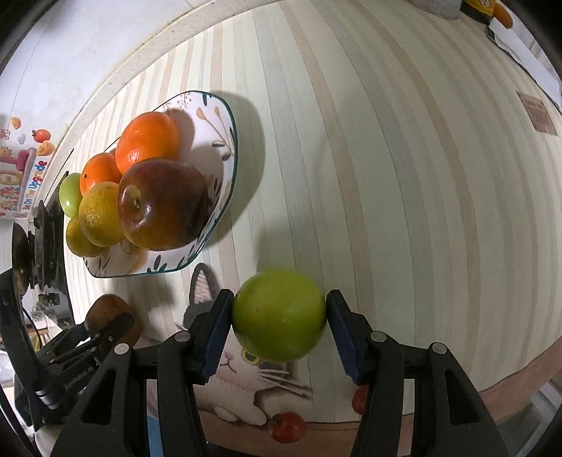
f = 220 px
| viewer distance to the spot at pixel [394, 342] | 2.6 in |
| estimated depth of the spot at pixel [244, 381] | 5.8 in |
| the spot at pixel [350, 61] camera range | 5.0 in |
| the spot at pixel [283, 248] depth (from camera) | 5.5 in |
